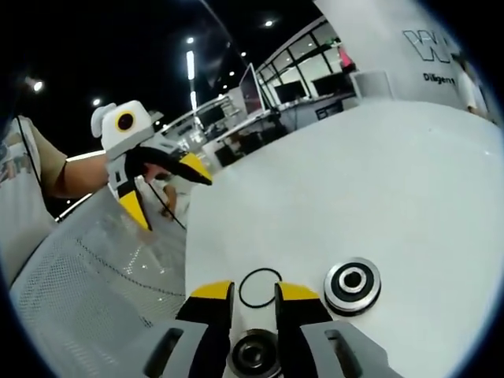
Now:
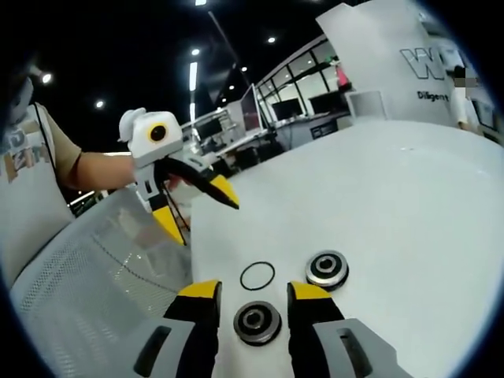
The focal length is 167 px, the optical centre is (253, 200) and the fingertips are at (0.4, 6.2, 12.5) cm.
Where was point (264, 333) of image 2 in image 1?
[266, 373]
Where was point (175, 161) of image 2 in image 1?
[146, 148]
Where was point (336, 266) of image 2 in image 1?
[367, 283]
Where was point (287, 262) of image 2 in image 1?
[295, 269]
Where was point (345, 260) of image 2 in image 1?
[377, 271]
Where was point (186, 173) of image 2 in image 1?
[157, 158]
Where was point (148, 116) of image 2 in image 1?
[117, 107]
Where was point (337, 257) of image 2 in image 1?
[367, 267]
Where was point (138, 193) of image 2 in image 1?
[109, 185]
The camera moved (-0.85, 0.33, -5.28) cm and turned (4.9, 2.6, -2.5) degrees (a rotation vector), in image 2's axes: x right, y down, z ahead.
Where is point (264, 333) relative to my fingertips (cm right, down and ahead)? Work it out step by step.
In image 1: (266, 373)
Lens distortion: too large to triangulate
Depth ≈ 10.3 cm
Right of the camera ≈ 0.8 cm
Down from the camera ≈ 10.7 cm
Offset = (right, down, depth) - fingertips = (0.8, 10.7, 10.3) - (0.4, 6.2, 12.5) = (0.4, 4.5, -2.2) cm
Would closing now pinch that exact spot? no
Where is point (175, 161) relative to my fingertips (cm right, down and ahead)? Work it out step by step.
In image 1: (146, 148)
Lens distortion: too large to triangulate
Depth ≈ 21.3 cm
Right of the camera ≈ -11.1 cm
Down from the camera ≈ -5.6 cm
Offset = (right, down, depth) - fingertips = (-11.1, -5.6, 21.3) - (0.4, 6.2, 12.5) = (-11.5, -11.8, 8.8) cm
Would closing now pinch that exact spot? no
